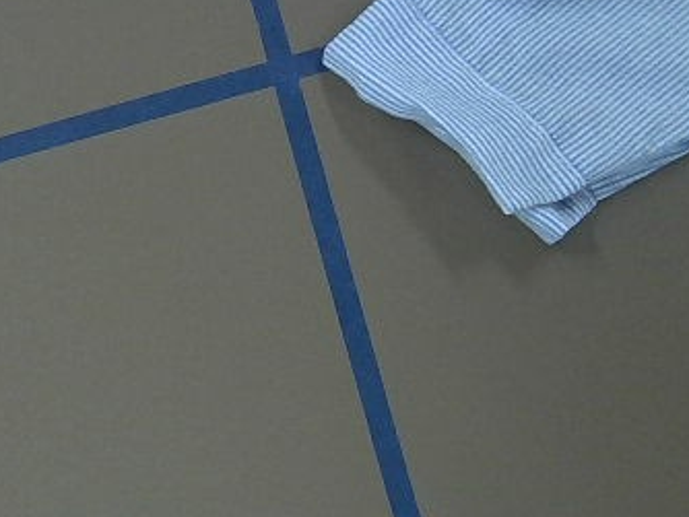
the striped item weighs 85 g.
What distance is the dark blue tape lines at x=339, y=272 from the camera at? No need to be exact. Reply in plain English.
The distance from the camera to the dark blue tape lines at x=339, y=272 is 379 mm.
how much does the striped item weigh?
85 g
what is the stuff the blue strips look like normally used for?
marking or masking off areas
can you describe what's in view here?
a plain grey-brown surface has two dark blue strips crossing near the top. a blue and white striped piece of fabric comes in from the upper right, covering part of one strip and casting a soft shadow. the rest of the surface is empty.
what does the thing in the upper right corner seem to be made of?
woven fabric, maybe cotton
